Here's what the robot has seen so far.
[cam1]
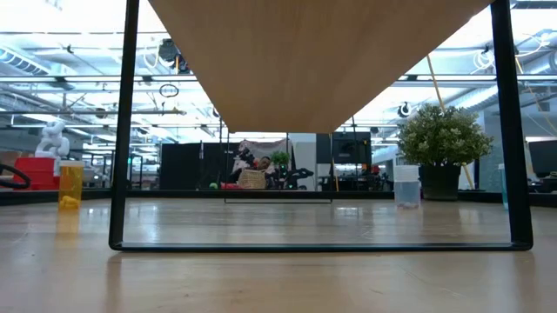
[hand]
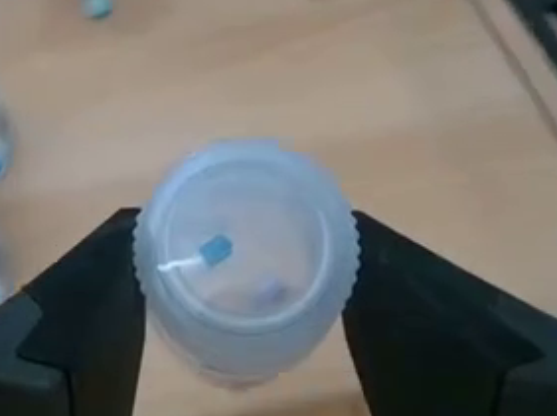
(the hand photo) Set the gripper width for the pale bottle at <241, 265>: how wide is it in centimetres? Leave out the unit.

3.3

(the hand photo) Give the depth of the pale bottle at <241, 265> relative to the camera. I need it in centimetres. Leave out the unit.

9.0

